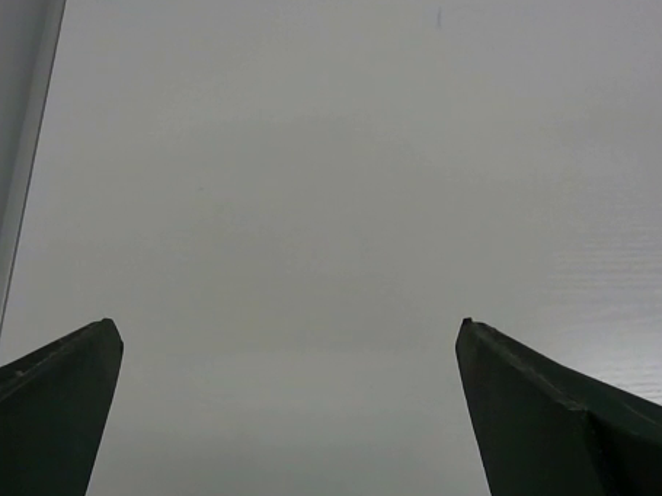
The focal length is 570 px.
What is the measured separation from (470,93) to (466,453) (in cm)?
23.1

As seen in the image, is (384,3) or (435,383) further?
(384,3)

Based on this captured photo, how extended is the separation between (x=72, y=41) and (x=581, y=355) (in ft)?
1.589

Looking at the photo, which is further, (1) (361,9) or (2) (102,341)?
(1) (361,9)

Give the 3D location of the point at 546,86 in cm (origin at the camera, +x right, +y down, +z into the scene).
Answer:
(14.0, -10.5, 37.8)

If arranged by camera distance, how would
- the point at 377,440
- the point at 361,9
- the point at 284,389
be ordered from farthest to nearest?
1. the point at 361,9
2. the point at 284,389
3. the point at 377,440

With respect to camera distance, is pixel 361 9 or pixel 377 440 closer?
pixel 377 440

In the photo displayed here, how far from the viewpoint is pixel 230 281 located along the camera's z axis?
15.30 inches

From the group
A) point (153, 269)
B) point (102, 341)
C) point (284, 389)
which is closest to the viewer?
point (102, 341)

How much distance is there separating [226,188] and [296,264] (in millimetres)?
82

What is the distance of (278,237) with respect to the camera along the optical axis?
39.1 centimetres

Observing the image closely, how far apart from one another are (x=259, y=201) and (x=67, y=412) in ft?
0.977

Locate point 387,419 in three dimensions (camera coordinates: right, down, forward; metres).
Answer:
(0.033, 0.101, 0.334)

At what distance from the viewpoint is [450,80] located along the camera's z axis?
39.7 centimetres

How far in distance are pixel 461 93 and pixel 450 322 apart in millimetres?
157

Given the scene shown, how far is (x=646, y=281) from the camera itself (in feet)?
1.063

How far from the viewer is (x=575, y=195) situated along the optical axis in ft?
1.147

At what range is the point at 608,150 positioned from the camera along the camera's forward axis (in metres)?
0.354

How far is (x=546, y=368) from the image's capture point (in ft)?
0.346

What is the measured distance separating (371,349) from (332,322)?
0.102ft

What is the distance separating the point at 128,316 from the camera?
400mm

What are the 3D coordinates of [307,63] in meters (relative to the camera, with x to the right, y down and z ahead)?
(-0.018, -0.139, 0.432)

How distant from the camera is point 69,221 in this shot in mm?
441
